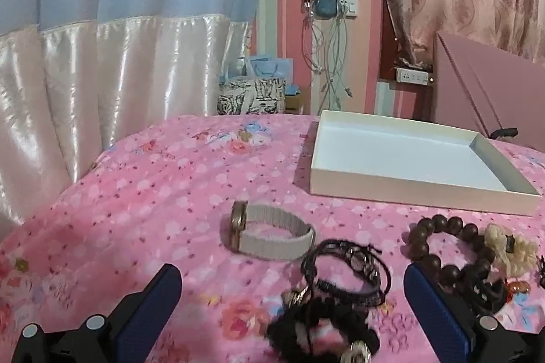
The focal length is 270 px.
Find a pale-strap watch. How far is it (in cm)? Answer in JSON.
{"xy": [292, 248], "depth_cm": 21.8}
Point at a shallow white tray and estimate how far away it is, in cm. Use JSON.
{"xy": [365, 156], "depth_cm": 39.4}
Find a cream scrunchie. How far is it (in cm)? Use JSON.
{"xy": [516, 264], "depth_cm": 17.5}
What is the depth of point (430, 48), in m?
0.95
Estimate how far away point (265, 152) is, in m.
0.40
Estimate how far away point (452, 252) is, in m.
0.23
